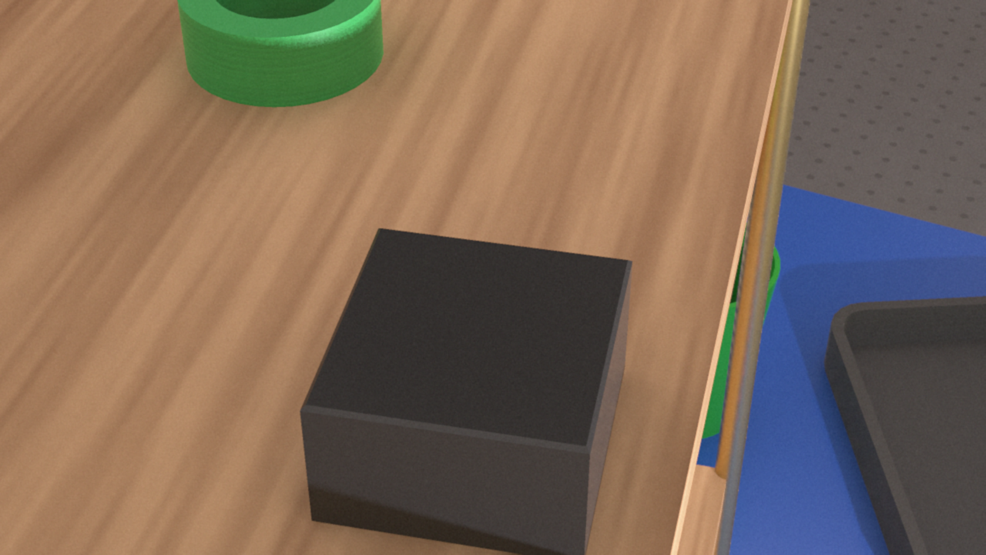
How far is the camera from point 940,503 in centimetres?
86.4

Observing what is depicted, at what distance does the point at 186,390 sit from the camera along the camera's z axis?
0.298 meters

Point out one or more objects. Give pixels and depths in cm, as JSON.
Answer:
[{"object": "block", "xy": [469, 394], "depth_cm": 25.7}]

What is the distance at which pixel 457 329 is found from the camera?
0.269m

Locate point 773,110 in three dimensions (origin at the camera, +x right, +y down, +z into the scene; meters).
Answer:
(0.083, -0.050, 0.469)

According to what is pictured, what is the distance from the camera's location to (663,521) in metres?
0.273

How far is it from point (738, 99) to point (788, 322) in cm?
62.6

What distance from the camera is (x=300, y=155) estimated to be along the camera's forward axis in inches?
14.09

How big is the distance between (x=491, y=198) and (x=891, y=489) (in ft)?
1.792

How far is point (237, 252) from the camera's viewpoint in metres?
0.330

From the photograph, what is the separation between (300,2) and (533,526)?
0.613 feet

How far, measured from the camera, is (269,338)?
309 millimetres

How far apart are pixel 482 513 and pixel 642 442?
0.132ft

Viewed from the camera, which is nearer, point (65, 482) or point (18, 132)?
point (65, 482)

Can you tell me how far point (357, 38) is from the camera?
373 millimetres

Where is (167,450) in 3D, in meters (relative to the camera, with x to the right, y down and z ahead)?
(-0.059, 0.031, 0.286)

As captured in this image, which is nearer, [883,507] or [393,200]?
[393,200]

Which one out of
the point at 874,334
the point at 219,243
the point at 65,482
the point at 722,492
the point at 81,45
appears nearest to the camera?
the point at 65,482
